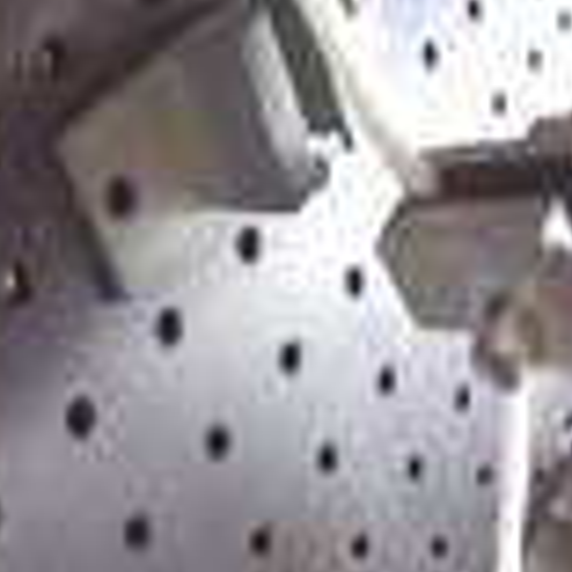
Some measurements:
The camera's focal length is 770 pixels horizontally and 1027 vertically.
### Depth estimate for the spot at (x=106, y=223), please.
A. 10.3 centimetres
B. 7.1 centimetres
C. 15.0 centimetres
C

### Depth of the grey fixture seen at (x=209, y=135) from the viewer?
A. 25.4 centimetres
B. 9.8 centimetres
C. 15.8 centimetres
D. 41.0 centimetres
C

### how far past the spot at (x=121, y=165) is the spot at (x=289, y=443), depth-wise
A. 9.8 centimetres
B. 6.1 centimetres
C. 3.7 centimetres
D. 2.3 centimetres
C

